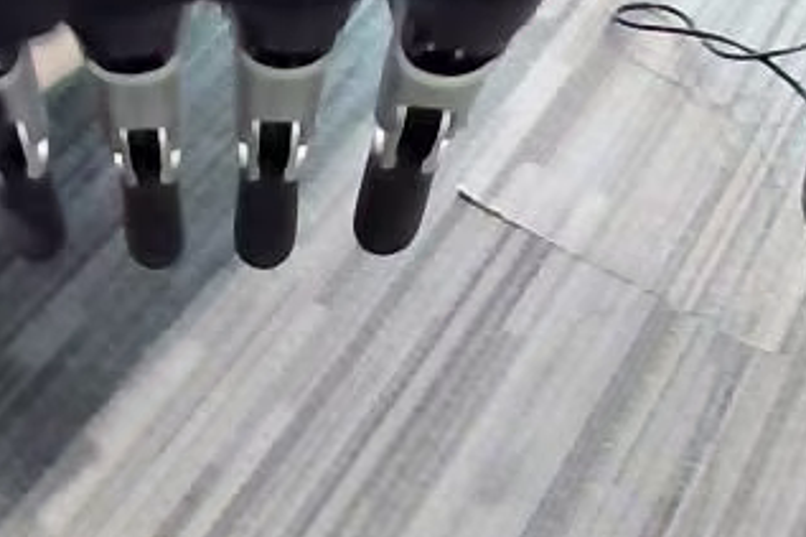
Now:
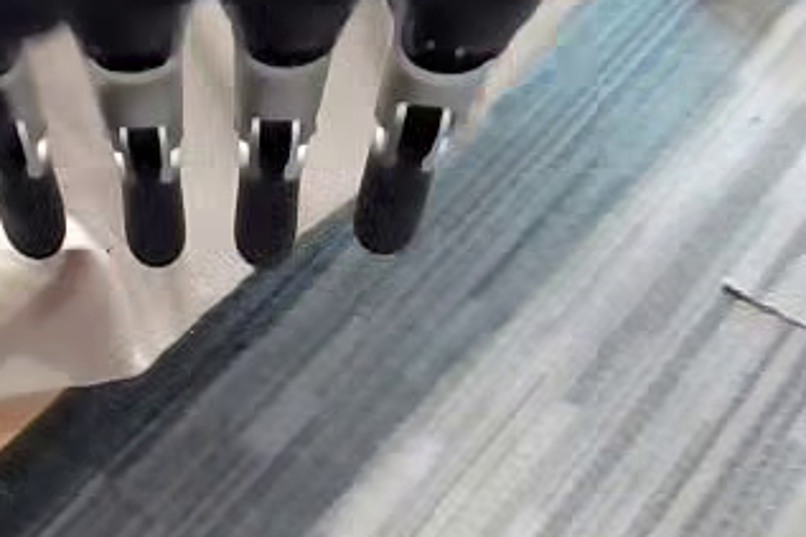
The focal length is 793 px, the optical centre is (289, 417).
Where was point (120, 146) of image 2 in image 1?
on the gripper
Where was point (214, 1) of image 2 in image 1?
on the gripper
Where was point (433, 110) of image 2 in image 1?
on the gripper
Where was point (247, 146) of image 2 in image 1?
on the gripper
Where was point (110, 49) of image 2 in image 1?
on the gripper
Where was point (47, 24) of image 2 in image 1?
on the gripper
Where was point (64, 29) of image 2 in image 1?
on the gripper
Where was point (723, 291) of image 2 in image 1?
on the gripper
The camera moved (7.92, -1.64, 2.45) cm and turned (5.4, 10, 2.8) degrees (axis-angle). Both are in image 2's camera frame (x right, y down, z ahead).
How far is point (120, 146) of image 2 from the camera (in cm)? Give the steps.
Match in image 1: it moves with the camera, so can't triangulate
Depth ≈ 14.6 cm
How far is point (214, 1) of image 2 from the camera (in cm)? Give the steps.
Match in image 1: it moves with the camera, so can't triangulate
Depth ≈ 8.4 cm
